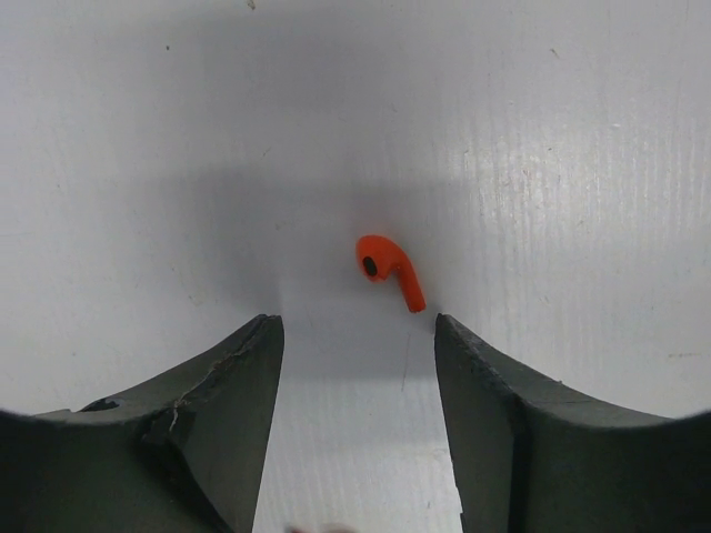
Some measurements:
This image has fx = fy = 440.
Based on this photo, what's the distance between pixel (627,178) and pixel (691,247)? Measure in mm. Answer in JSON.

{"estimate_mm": 32}

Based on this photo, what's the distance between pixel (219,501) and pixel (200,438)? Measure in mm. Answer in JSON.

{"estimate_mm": 19}

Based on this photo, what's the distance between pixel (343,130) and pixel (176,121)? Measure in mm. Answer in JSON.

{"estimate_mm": 54}

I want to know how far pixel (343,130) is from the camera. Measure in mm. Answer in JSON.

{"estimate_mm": 136}

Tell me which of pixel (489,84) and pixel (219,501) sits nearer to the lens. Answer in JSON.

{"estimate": "pixel (219,501)"}

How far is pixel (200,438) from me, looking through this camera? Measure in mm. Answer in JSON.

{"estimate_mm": 75}

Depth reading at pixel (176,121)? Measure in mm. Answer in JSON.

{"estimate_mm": 138}

